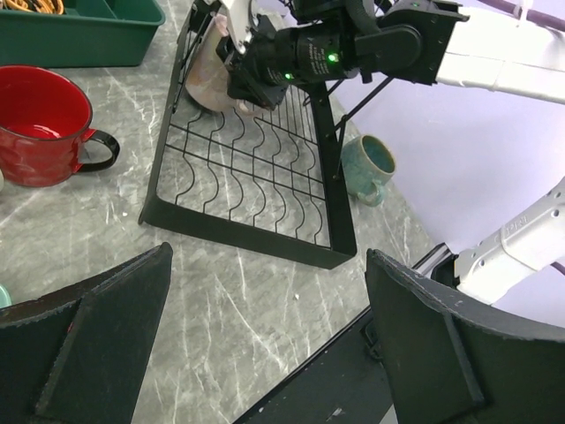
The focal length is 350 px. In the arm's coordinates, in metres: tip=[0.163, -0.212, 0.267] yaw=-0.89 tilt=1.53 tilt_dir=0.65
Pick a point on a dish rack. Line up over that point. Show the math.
Dish rack: at (253, 183)
Spot straight below the gripper: (119, 367)
Offset right in the image: about 0.119 m
Offset up in the image: about 0.278 m
Image right, in the arm's axes = (cos(yaw), sin(yaw)) = (cos(-0.89), sin(-0.89)) = (0.629, -0.777)
Image up, in the arm's axes = (-sin(yaw), cos(yaw)) = (0.777, 0.629)
Move = offset right * image right + offset up * image up = 0.119 * (0.629, -0.777) + 0.278 * (0.777, 0.629) = (0.291, 0.082) m
New position = tip + move = (0.163, -0.212) + (0.291, 0.082) = (0.454, -0.130) m
Distance to move = sqrt(0.291^2 + 0.082^2) = 0.302 m
Lined up before the move (within 0.02 m)? 0.302 >= 0.02, so no
